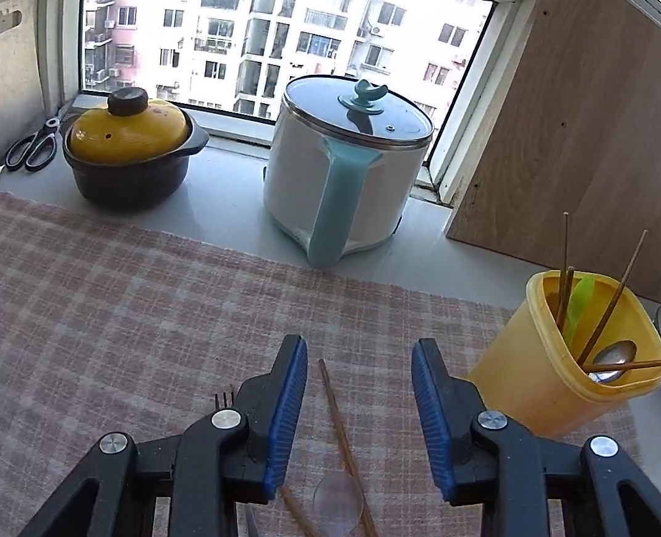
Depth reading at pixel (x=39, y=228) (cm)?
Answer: around 34.1 cm
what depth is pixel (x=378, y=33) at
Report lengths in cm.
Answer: around 45.7 cm
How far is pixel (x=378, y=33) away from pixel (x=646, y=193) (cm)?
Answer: around 47.1 cm
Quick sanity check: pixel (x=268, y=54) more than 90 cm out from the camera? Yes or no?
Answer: no
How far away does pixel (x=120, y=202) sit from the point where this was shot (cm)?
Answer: around 38.0 cm
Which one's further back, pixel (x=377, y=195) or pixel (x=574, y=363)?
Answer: pixel (x=377, y=195)
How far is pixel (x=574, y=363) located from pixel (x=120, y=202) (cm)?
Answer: around 45.0 cm
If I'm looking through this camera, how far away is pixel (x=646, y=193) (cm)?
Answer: around 42.5 cm
